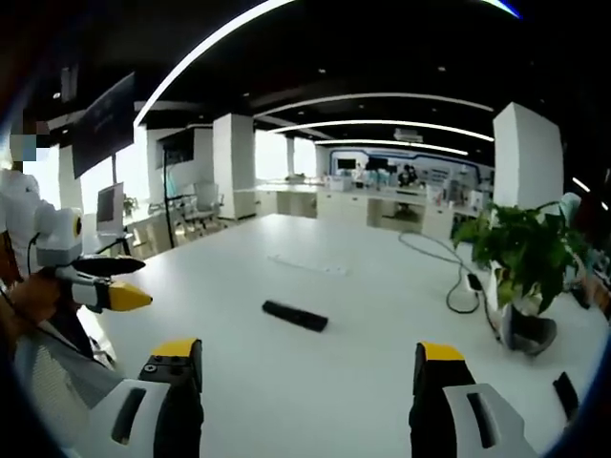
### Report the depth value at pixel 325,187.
About 11.0 ft

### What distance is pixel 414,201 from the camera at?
About 7.8 ft

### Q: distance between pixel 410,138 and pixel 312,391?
About 19.2 ft

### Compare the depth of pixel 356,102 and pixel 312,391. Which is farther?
Pixel 356,102

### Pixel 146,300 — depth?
About 0.5 ft

